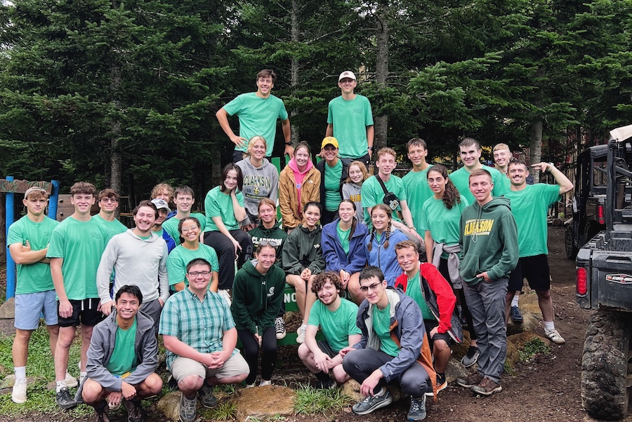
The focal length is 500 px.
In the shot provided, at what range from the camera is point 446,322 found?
14.8 ft

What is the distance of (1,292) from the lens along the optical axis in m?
9.50

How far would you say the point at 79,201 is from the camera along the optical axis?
4.93 metres

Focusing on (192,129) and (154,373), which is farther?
(192,129)

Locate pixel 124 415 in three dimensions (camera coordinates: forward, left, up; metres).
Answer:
(4.76, 1.80, -1.93)

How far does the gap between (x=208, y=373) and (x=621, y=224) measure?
3998mm

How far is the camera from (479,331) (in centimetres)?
476

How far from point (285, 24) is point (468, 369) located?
9.12 meters

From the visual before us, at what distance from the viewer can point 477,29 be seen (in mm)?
11070

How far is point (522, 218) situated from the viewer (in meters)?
5.48

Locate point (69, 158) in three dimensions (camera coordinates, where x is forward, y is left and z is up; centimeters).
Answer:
(1202, 586, 126)

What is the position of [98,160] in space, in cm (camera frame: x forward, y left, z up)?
(1080, 465, 109)

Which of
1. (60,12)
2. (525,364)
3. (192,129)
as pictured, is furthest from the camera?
(192,129)

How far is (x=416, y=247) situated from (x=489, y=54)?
5.77 metres

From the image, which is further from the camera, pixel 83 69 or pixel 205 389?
pixel 83 69

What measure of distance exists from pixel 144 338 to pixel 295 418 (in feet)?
5.01

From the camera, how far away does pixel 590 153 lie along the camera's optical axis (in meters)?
8.63

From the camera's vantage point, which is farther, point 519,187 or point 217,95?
point 217,95

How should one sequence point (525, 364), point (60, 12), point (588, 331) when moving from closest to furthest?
1. point (588, 331)
2. point (525, 364)
3. point (60, 12)

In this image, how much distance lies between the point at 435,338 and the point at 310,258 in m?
1.60

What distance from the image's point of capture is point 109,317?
4.45m

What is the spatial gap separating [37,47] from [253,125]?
207 inches

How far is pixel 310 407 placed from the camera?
4559 millimetres
